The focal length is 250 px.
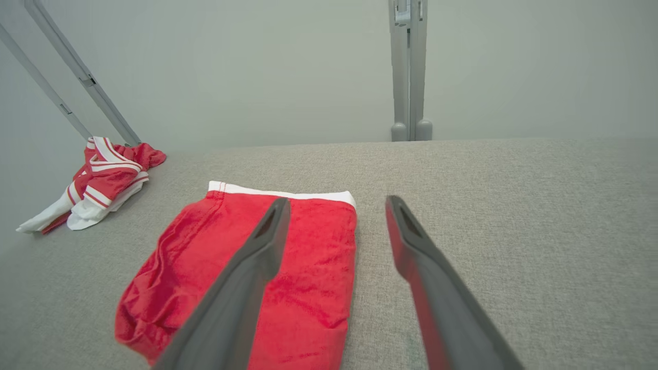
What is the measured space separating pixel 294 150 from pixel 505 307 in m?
0.320

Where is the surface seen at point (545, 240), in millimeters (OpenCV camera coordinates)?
(177, 47, 201)

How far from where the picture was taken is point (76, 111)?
736mm

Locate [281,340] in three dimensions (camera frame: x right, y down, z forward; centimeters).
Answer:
(-2.9, 9.9, 15.8)

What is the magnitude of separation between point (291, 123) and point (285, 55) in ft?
0.578

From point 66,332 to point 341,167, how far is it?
33.1 centimetres

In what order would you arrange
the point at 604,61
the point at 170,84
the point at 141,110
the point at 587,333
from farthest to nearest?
1. the point at 141,110
2. the point at 170,84
3. the point at 604,61
4. the point at 587,333

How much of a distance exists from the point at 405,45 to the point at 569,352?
542 millimetres

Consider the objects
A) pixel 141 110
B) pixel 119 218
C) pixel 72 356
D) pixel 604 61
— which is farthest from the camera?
pixel 141 110

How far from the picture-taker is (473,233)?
0.218 meters

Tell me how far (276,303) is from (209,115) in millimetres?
726

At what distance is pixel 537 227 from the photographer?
21.1 cm

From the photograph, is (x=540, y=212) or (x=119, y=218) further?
(x=119, y=218)

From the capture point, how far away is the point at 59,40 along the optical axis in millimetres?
688

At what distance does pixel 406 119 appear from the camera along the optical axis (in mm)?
617

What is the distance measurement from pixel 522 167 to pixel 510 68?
1.145 feet

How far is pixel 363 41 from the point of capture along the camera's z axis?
536 millimetres

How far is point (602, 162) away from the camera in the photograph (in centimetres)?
25.3

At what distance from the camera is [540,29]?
1.465 ft

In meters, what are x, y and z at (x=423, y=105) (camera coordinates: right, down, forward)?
(0.222, -0.181, 0.589)

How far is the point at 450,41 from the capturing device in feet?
1.635

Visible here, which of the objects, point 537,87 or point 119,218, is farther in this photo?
point 537,87

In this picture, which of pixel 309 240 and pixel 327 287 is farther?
pixel 309 240
